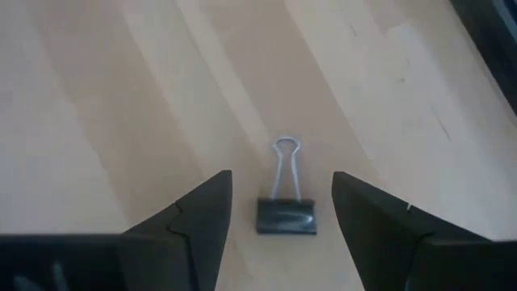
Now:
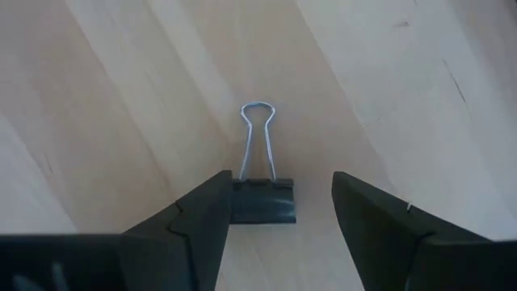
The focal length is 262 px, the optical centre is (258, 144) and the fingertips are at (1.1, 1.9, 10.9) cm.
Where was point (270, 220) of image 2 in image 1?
[293, 232]
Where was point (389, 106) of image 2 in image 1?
[390, 142]
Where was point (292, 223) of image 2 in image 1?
[313, 236]
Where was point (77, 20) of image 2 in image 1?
[149, 68]
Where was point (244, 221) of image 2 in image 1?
[271, 233]
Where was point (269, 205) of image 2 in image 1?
[293, 220]
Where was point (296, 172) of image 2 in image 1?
[317, 195]
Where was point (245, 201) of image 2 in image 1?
[273, 216]
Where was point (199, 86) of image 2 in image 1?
[241, 123]
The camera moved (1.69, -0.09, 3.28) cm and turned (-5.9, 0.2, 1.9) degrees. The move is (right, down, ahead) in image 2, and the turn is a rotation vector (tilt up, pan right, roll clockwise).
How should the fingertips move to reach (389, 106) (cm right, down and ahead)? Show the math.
In image 1: (390, 142)
Lens distortion: small
With the camera's turn undone = (390, 142) rotated by (5.9, -0.2, -1.9) degrees = (389, 111)
Disparity in y = 111 - 106 = 5 px, too small to triangulate
Depth by eye: about 13.5 cm
Right of the camera = (x - centre x) * depth / focal length = (389 - 258) * 13.5 / 262 = 6.8 cm
Down from the camera = (y - centre y) * depth / focal length = (106 - 144) * 13.5 / 262 = -2.0 cm
Offset = (right, down, depth) - fingertips = (6.8, -2.0, 13.5) - (1.1, 1.9, 10.9) = (5.7, -3.9, 2.6) cm
If I closed now, would that point be between the fingertips? no
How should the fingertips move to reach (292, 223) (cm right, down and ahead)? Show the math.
In image 1: (313, 236)
Lens distortion: small
With the camera's turn undone = (313, 236) rotated by (5.9, -0.2, -1.9) degrees = (313, 205)
Disparity in x = 313 - 292 = 21 px
Pixels from centre = 313 - 258 = 55 px
Depth = (focal length * move right - pixels from centre * move ahead) / disparity = (262 * 1.69 - 55 * 3.28) / 21 = (442.78 - 180.4) / 21 = 262.38 / 21 = 12.5 cm
Right of the camera = (x - centre x) * depth / focal length = (292 - 258) * 12.5 / 262 = 1.6 cm
Down from the camera = (y - centre y) * depth / focal length = (223 - 144) * 12.5 / 262 = 3.8 cm
Offset = (right, down, depth) - fingertips = (1.6, 3.8, 12.5) - (1.1, 1.9, 10.9) = (0.5, 1.9, 1.6) cm
If I closed now, would that point be between the fingertips? no
